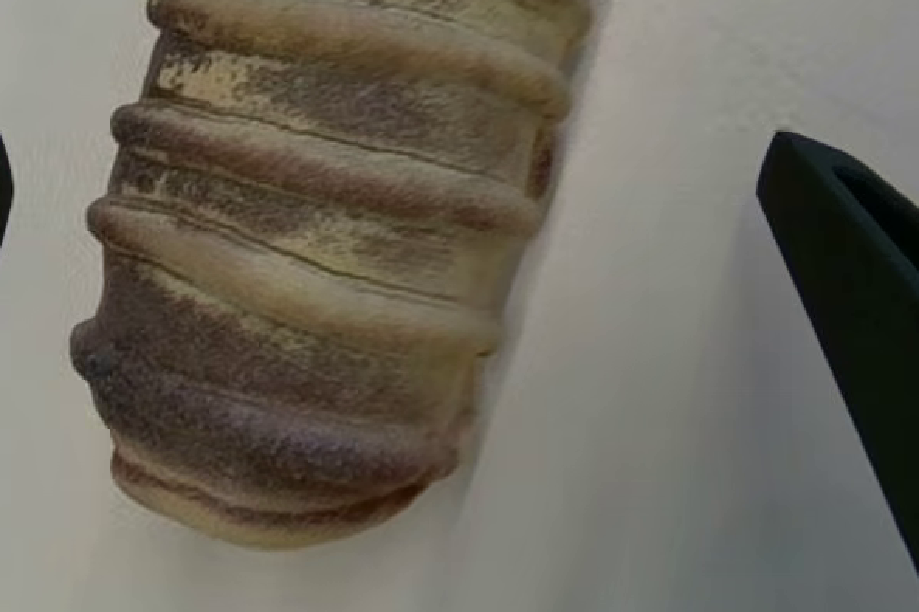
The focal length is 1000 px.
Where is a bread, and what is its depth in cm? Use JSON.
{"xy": [312, 222], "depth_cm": 13.9}
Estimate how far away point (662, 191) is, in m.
0.17
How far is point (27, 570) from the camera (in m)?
0.20
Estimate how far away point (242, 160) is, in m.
0.14
